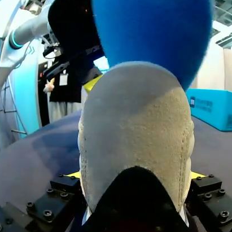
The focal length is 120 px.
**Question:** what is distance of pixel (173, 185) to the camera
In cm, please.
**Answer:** 5.3 cm.

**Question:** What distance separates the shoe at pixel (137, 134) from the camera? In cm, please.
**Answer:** 5.7 cm.

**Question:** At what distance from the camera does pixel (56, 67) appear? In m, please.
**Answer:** 0.126 m.

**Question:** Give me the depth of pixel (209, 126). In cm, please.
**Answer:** 33.2 cm.

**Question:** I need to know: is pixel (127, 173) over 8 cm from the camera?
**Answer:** No.

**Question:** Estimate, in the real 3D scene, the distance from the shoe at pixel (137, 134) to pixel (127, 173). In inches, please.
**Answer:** 0.8 in.

